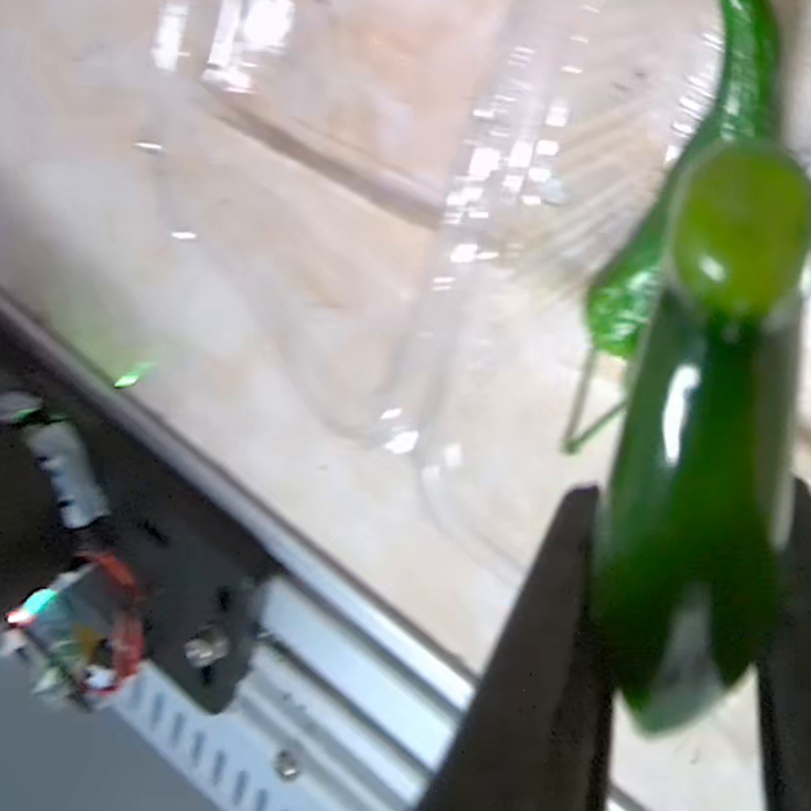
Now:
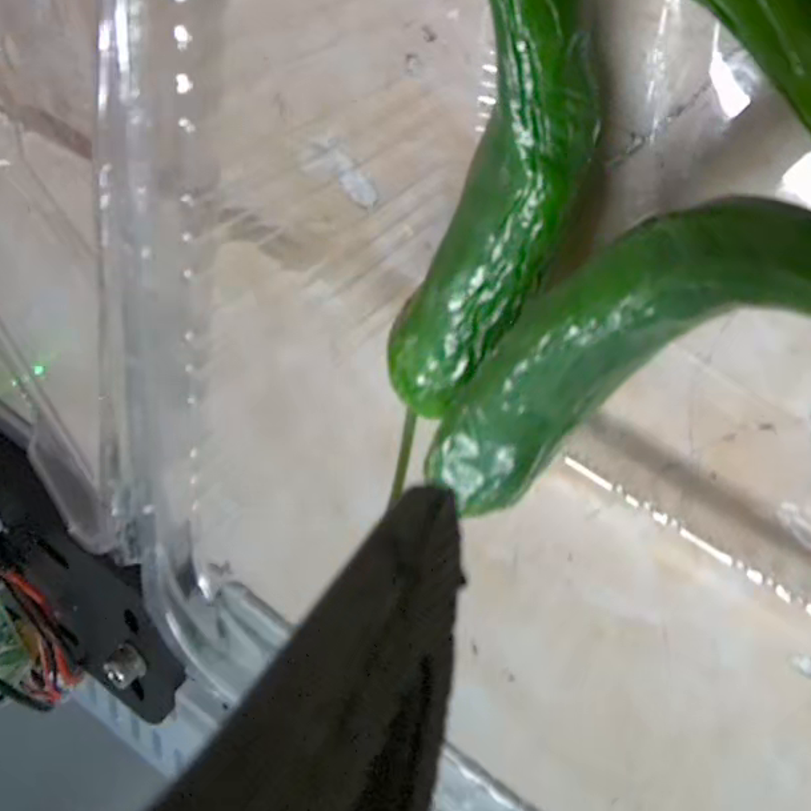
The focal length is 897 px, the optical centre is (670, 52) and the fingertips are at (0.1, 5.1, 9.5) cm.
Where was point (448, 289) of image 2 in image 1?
[648, 257]
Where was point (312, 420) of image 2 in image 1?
[469, 393]
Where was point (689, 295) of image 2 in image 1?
out of view
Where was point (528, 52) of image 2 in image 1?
[744, 82]
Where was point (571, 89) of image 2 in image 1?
[767, 111]
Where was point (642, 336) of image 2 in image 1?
out of view
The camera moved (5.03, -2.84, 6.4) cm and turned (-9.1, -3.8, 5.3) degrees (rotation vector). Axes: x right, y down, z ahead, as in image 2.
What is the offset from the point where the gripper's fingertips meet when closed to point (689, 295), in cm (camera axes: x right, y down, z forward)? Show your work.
Match in image 1: out of view, so can't triangulate
Depth by eye ~ 11.3 cm
Right of the camera ~ 0.2 cm
Down from the camera ~ 2.9 cm
Offset = (right, down, depth) - fingertips = (0.2, 2.9, 11.3) - (0.1, 5.1, 9.5) = (0.1, -2.2, 1.8) cm
If I closed now, would that point be between the fingertips? no
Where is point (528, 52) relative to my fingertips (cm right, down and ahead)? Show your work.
Match in image 1: (744, 82)
Lens distortion: small
With the camera's turn undone = (744, 82) rotated by (9.1, 3.8, -5.3) degrees = (801, -71)
Parallax in x = 801 - 528 = 273 px
Pixels from centre = 801 - 670 = 131 px
Depth = (focal length * move right - pixels from centre * move ahead) / parallax = (897 * 5.03 - 131 * 6.4) / 273 = (4511.91 - 838.4) / 273 = 3673.51 / 273 = 13.5 cm
Right of the camera = (x - centre x) * depth / focal length = (528 - 670) * 13.5 / 897 = -2.1 cm
Down from the camera = (y - centre y) * depth / focal length = (52 - 52) * 13.5 / 897 = 0.0 cm
Offset = (right, down, depth) - fingertips = (-2.1, 0.0, 13.5) - (0.1, 5.1, 9.5) = (-2.2, -5.1, 4.0) cm
If I closed now, would that point be between the fingertips? no
